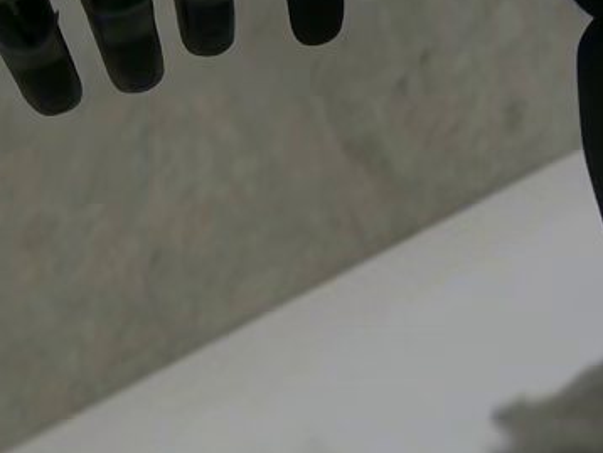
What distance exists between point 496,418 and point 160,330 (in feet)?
1.240

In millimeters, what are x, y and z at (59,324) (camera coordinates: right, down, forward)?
(-225, 92, 624)

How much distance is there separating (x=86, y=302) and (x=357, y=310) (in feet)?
0.838

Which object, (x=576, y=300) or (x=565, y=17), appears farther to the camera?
(x=565, y=17)

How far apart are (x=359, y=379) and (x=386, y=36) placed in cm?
38.3

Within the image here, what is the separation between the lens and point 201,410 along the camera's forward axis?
52.4 cm

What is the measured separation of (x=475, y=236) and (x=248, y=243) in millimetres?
226

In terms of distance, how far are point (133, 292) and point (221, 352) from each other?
0.103 meters

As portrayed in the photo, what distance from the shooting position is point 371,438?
0.391m

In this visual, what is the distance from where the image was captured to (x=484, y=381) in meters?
0.409

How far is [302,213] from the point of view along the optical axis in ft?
2.241

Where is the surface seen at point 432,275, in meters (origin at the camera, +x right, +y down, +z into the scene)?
(0.120, 0.045, 0.600)

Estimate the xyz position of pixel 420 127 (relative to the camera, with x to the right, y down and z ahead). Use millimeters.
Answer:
(127, -105, 714)

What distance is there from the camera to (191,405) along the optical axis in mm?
539

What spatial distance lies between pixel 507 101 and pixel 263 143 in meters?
0.284

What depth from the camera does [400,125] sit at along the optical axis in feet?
2.323

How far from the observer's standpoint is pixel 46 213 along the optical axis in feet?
2.022

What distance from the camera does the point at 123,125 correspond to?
2.069 feet

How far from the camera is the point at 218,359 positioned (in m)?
0.612

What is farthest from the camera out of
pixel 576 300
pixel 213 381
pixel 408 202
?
pixel 408 202

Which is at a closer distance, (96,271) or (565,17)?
(96,271)

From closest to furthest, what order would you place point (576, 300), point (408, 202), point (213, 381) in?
1. point (576, 300)
2. point (213, 381)
3. point (408, 202)

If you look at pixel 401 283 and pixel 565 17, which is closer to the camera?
pixel 401 283
